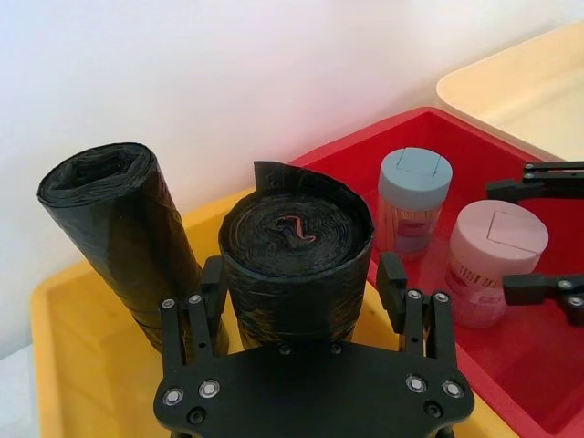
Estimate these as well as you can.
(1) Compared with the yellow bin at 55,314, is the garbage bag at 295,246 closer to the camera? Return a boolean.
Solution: true
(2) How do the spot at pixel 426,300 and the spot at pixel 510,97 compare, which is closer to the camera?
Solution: the spot at pixel 426,300
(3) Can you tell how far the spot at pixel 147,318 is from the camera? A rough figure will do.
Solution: ~193mm
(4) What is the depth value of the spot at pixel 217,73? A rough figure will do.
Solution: ~251mm
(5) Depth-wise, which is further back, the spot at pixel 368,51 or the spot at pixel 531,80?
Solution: the spot at pixel 531,80
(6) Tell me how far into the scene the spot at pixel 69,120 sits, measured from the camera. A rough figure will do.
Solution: ~212mm
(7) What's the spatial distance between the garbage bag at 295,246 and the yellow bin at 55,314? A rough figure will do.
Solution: ~190mm
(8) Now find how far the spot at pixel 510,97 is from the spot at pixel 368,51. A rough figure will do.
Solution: ~235mm
